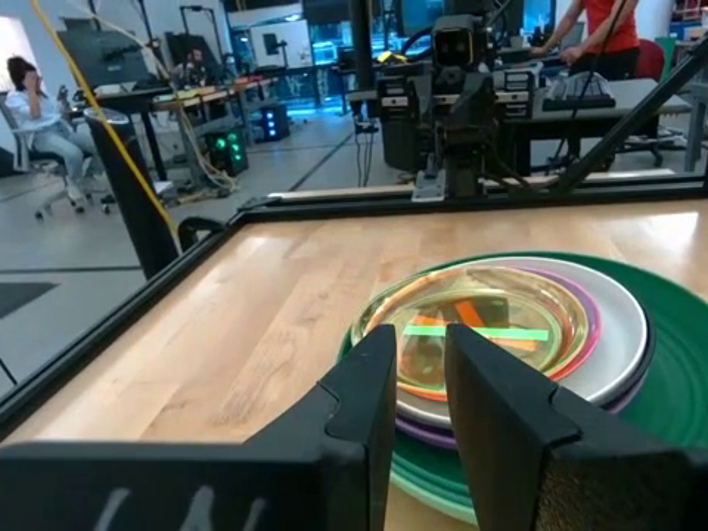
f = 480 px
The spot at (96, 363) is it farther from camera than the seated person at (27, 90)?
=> No
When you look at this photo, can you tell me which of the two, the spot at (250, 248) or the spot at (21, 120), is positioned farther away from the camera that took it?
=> The spot at (21, 120)
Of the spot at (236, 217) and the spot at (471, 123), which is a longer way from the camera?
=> The spot at (236, 217)
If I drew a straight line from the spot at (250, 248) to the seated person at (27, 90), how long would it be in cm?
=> 408.1 centimeters
